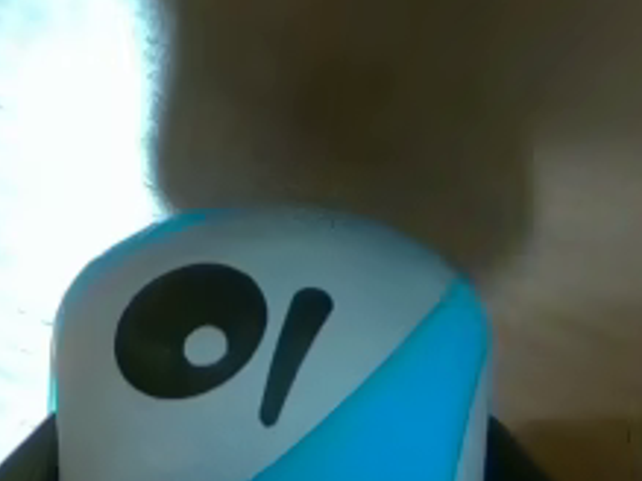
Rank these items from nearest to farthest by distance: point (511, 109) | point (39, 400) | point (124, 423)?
point (124, 423) < point (511, 109) < point (39, 400)

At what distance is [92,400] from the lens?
0.258 feet

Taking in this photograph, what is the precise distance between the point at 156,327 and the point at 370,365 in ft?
0.059

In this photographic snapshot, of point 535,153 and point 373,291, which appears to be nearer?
point 373,291

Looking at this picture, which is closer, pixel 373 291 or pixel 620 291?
pixel 373 291

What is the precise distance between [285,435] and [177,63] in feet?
0.209

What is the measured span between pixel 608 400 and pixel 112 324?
0.096m

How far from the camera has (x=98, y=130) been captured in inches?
4.99

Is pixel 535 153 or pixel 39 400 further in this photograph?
pixel 39 400

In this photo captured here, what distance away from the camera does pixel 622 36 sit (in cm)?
12.1

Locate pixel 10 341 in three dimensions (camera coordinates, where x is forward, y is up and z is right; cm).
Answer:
(14.6, -1.5, -4.8)

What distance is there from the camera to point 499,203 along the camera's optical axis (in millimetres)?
134

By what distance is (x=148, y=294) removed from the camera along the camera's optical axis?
8.3 cm

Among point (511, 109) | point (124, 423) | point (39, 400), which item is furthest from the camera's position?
point (39, 400)

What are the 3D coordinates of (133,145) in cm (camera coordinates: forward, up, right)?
(12.8, 1.3, -2.6)

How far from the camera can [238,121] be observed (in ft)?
0.415

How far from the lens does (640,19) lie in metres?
0.120

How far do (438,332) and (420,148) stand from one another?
53mm

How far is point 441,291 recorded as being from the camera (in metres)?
0.084

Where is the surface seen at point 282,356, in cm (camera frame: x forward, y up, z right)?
(7.7, -0.9, -0.3)

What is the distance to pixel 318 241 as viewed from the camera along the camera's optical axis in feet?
0.277

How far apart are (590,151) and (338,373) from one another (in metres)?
0.068

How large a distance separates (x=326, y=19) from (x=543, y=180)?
38 millimetres
